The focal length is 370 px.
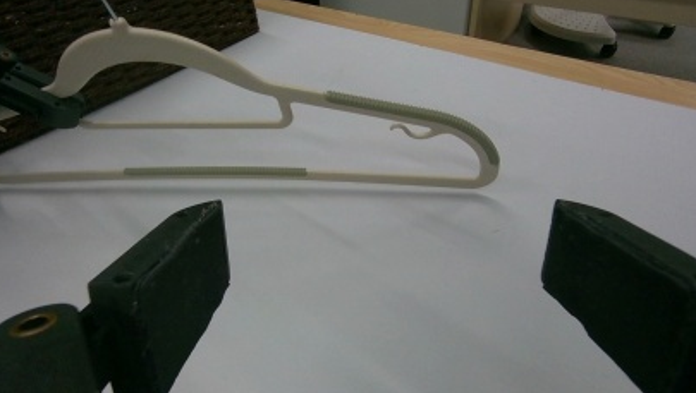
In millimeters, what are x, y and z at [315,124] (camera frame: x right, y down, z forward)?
(-31, -68, 351)

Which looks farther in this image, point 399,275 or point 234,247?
point 234,247

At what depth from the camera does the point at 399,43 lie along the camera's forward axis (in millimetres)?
457

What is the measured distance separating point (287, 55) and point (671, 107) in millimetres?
396

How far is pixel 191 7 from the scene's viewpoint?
435 mm

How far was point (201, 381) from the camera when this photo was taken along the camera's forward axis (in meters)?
0.194

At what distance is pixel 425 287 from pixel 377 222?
0.059m

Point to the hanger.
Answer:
(310, 96)

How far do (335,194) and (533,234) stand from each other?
0.139 m

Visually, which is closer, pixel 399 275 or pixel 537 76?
pixel 399 275

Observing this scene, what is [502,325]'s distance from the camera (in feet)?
0.660

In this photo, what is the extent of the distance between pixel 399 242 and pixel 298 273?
0.069 m

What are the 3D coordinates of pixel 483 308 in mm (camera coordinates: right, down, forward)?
(76, 63, 209)

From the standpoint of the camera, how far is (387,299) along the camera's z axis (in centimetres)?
21.8

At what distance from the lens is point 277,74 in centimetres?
42.9

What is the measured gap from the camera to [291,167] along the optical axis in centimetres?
30.0

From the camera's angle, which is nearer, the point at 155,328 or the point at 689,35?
the point at 155,328

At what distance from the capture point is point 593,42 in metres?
1.550
